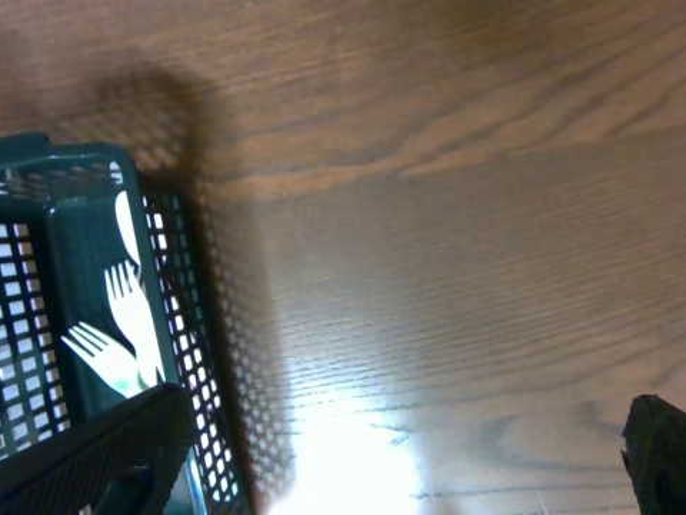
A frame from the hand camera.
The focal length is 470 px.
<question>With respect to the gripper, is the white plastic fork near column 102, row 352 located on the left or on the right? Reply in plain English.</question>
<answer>That's left.</answer>
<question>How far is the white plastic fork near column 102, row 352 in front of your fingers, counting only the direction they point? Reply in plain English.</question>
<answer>18.4 cm forward.</answer>
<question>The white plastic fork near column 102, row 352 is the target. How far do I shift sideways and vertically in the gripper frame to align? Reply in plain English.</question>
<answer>The gripper should go 20.7 cm left and 11.9 cm down.</answer>
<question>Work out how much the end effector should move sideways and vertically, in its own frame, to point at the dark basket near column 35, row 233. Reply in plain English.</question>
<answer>Aligning the claw with the dark basket near column 35, row 233 in the gripper frame takes 25.0 cm left and 4.4 cm down.</answer>
